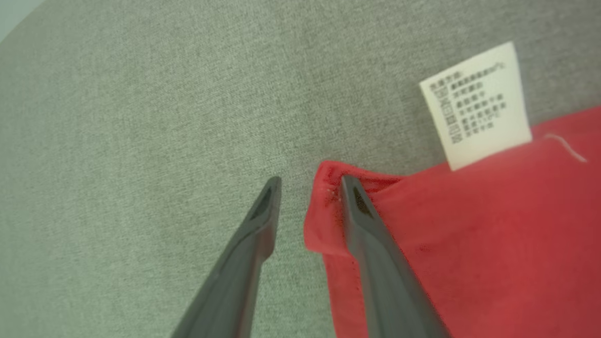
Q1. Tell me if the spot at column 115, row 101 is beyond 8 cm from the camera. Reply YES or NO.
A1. YES

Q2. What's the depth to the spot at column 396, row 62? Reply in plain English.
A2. The camera is separated from the spot at column 396, row 62 by 10.1 cm.

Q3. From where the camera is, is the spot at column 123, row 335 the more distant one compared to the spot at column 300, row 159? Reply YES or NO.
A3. YES

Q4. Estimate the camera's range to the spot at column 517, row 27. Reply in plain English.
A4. Looking through the camera, the spot at column 517, row 27 is about 8.9 cm away.

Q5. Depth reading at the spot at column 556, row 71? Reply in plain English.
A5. The spot at column 556, row 71 has a depth from the camera of 8.5 cm.

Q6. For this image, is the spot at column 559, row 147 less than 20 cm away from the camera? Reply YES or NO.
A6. YES

